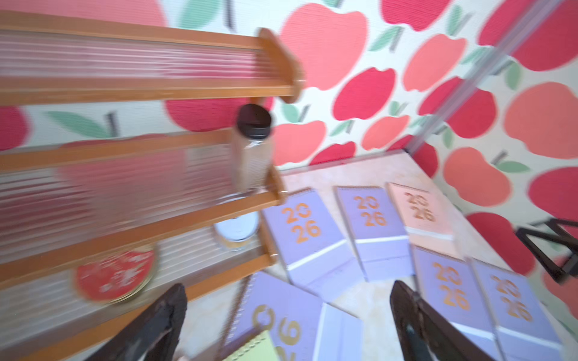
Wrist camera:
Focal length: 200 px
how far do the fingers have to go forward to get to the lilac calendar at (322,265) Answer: 0.220 m
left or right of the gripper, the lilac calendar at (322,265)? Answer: Right
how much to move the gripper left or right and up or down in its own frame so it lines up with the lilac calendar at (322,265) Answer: Right: 0.073 m, down: 0.239 m
